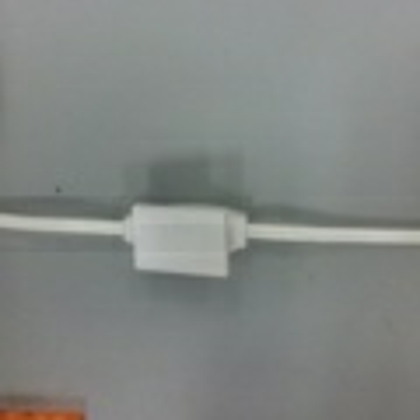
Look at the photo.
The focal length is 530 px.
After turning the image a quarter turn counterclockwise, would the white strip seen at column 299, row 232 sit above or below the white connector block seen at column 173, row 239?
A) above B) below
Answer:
A
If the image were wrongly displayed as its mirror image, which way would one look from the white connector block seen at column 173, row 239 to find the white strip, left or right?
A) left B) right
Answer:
A
